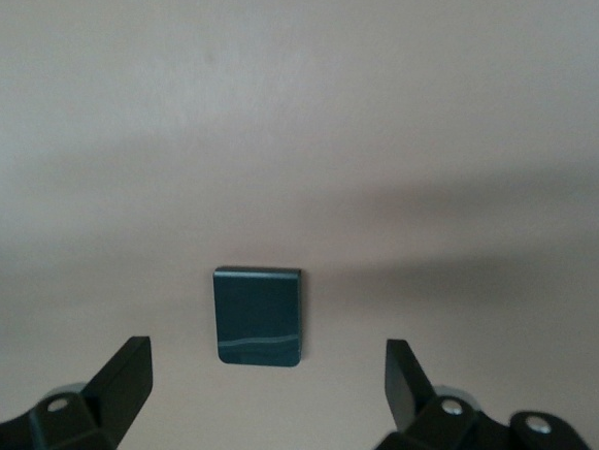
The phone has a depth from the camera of 32.8cm.
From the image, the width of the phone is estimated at 7.2cm.
